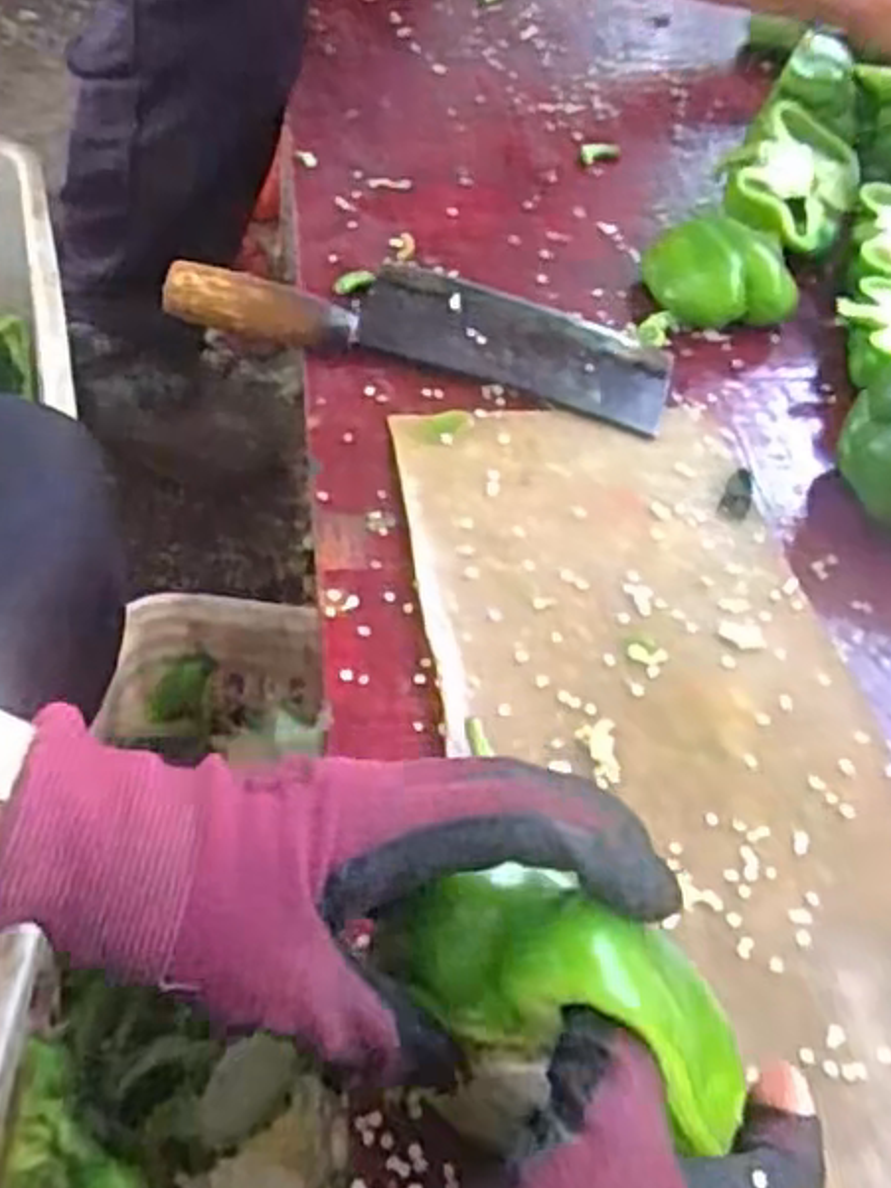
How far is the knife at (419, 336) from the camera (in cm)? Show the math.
Edge pixels: (174, 262), (669, 388)
True span across the view ≈ 26.5 cm
Span in pixels = √((669 - 174)² + (388 - 262)²) = 511 px
Focal length ≈ 1200 px
Depth = focal length × true span / span in pixels = 1200 × 26.5 / 511 = 62.2 cm
